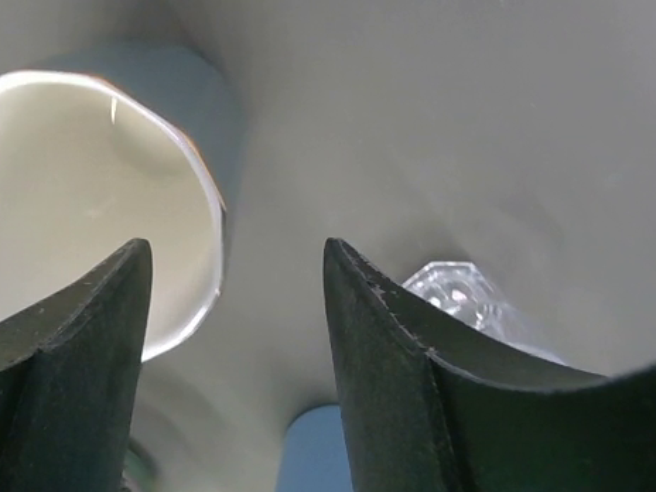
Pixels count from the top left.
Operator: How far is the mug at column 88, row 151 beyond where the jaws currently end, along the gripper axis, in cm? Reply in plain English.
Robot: Moving straight along its axis, the tool tip reaches the level of the mug at column 88, row 151 after 7.5 cm.
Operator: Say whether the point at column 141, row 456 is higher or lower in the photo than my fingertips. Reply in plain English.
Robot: In the photo, the point at column 141, row 456 appears lower than the fingertips.
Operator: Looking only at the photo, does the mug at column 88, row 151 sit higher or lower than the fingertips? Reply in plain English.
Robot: In the photo, the mug at column 88, row 151 appears higher than the fingertips.
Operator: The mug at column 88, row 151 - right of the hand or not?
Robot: no
